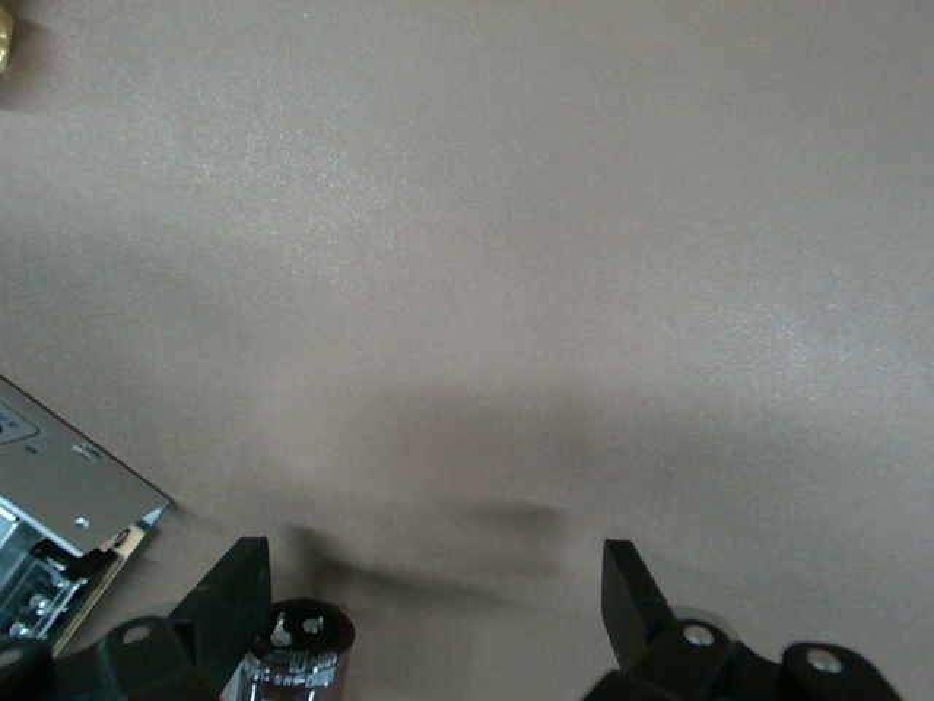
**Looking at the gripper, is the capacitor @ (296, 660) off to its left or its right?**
left

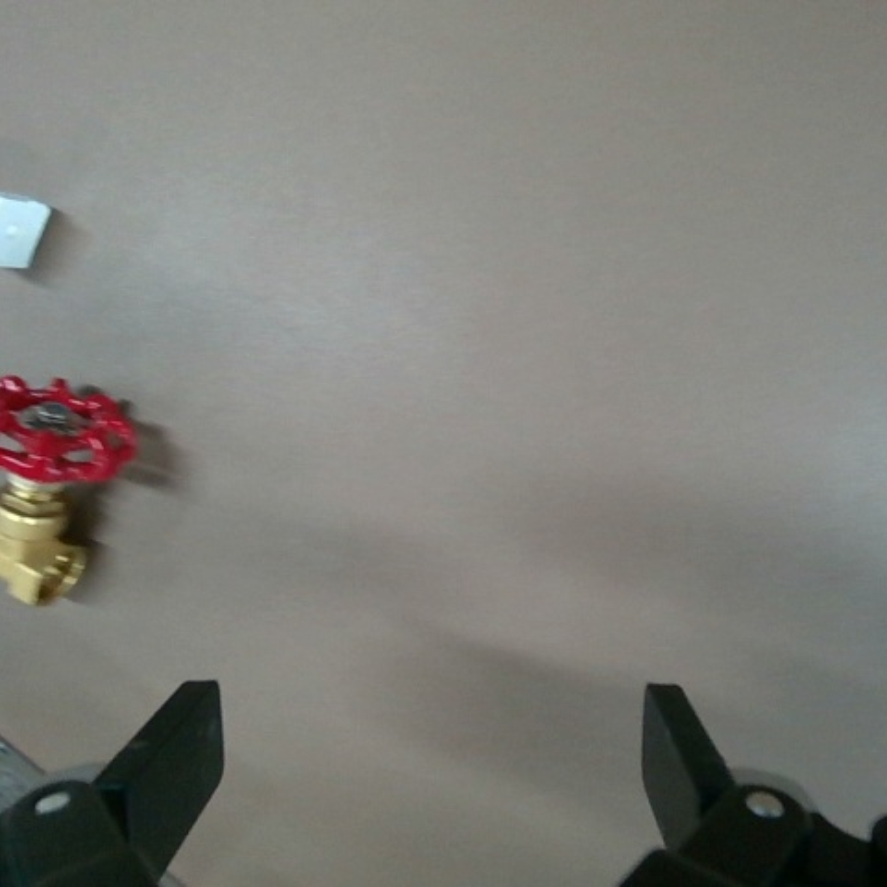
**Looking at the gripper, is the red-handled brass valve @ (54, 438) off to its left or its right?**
left

